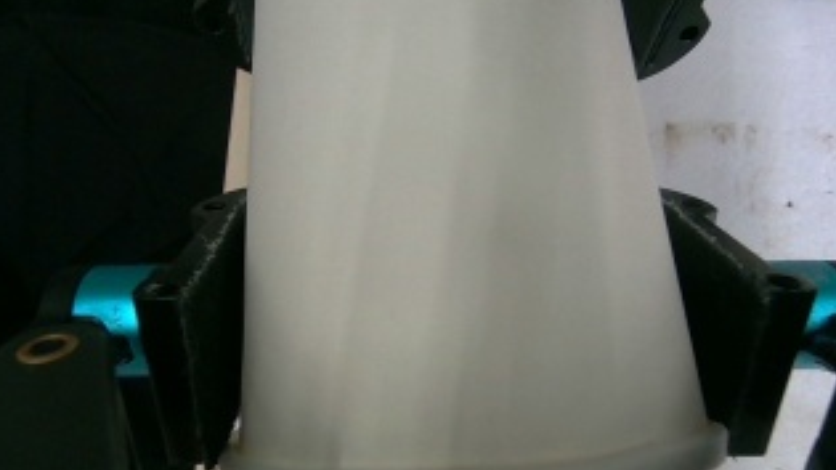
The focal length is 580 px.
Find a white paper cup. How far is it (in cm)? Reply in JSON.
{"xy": [463, 205], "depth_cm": 7.2}
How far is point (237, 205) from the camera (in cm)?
9.8
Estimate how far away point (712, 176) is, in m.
0.192
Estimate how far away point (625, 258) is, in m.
0.076
